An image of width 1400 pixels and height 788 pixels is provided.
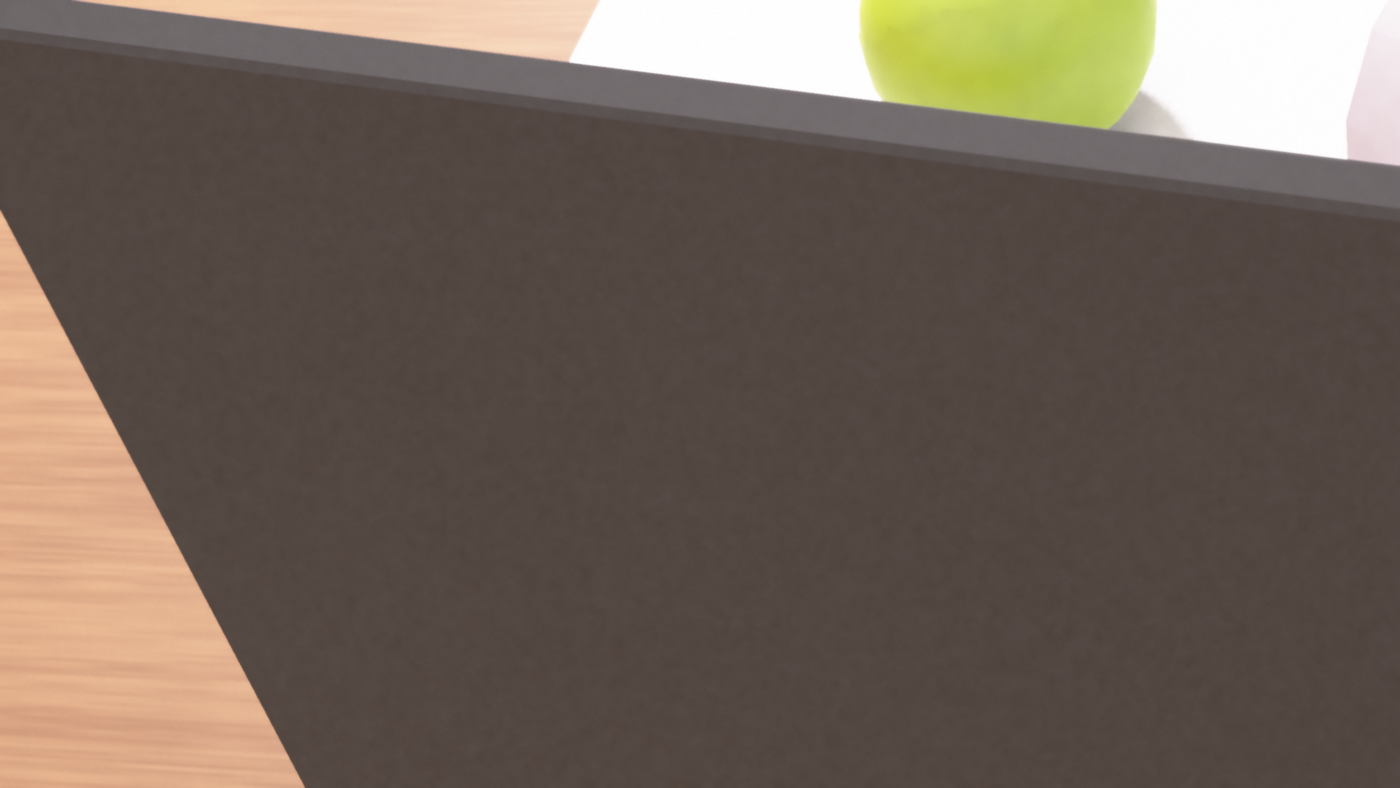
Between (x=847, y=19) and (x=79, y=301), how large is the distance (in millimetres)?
634

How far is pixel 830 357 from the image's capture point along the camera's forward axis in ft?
2.00

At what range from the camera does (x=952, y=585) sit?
63.5 centimetres

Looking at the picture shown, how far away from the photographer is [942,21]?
1.19 meters

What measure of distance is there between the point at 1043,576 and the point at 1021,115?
57.7 cm

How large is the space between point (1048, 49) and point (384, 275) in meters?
0.57

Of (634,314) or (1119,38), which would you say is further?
(1119,38)

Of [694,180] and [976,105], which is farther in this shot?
[976,105]

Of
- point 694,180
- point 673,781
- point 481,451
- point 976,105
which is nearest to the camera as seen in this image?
point 694,180

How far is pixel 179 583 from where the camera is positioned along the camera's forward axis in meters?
1.22

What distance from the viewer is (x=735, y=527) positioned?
2.118ft

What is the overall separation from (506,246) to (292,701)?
132 millimetres

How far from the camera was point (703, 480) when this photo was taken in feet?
2.10

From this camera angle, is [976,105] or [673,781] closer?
[673,781]

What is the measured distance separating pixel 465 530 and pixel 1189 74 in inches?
23.41

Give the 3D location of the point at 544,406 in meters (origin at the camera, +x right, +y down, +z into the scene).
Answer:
(-0.020, 0.002, 0.642)

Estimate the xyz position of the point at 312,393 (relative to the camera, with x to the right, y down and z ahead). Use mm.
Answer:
(-51, 0, 663)

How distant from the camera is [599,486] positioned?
651 mm

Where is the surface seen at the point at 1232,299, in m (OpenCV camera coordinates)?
(0.060, -0.011, 0.567)

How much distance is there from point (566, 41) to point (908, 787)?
65.2 centimetres

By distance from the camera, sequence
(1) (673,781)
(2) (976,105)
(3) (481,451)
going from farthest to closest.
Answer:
(2) (976,105)
(1) (673,781)
(3) (481,451)

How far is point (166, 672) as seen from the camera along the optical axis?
3.931ft

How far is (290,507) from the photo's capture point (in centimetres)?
68.7
